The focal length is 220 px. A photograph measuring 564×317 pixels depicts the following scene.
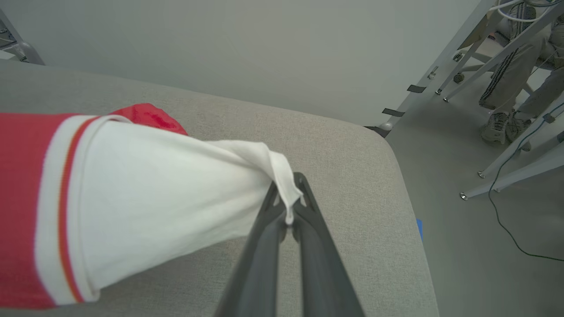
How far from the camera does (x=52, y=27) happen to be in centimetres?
55.9

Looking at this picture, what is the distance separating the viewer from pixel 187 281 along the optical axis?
24.9 cm

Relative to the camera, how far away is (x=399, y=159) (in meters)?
0.99

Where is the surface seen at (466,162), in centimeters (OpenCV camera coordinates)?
(92.0, 2.3, 105.0)

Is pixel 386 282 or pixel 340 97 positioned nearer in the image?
pixel 386 282

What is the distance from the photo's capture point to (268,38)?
527 mm

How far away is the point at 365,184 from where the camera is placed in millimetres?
388

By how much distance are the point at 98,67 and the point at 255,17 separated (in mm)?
538

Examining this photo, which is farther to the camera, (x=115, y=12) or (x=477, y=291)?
(x=477, y=291)

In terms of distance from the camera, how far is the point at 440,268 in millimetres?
723

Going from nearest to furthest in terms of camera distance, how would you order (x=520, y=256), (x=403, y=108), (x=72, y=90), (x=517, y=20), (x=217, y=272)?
(x=217, y=272) → (x=72, y=90) → (x=403, y=108) → (x=520, y=256) → (x=517, y=20)

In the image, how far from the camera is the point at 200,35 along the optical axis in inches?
21.18

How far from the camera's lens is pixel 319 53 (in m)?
0.54

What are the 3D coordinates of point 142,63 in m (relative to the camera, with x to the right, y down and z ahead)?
(-0.406, -0.277, 0.619)

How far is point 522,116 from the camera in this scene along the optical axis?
3.934ft

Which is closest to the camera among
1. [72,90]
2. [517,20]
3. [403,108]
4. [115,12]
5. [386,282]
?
[386,282]

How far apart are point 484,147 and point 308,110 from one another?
1.13 m

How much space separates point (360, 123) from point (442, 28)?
0.32m

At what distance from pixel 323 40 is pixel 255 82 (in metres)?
0.22

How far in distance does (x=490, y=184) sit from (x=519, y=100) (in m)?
0.86

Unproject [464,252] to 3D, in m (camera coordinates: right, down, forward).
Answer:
(0.672, 0.349, 0.771)

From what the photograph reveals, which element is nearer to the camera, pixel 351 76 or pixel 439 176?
pixel 351 76

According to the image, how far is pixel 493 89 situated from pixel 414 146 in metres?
0.59
